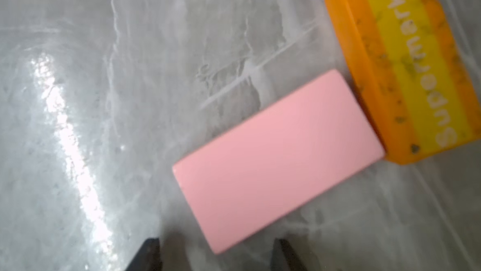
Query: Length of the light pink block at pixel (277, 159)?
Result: about 6.0 centimeters
